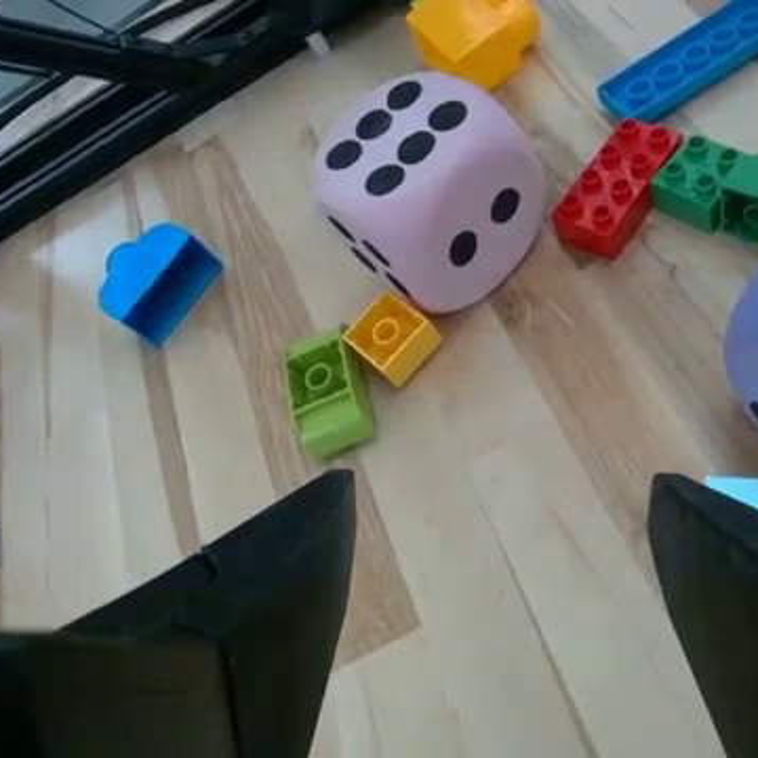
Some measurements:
Query: What would the red block near x=601, y=211 measure tip to tip?
Result: Somewhere around 6.9cm.
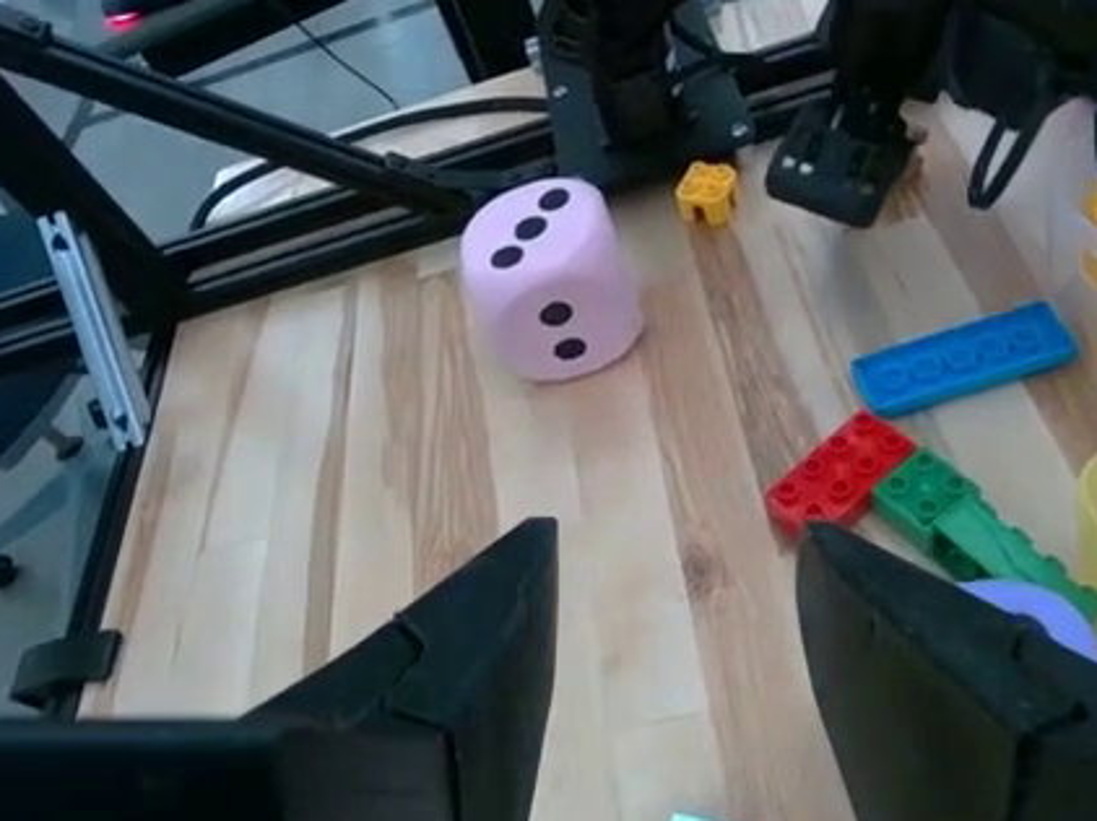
Query: What would the blue block near x=991, y=352 measure tip to tip?
Result: Somewhere around 9.8cm.
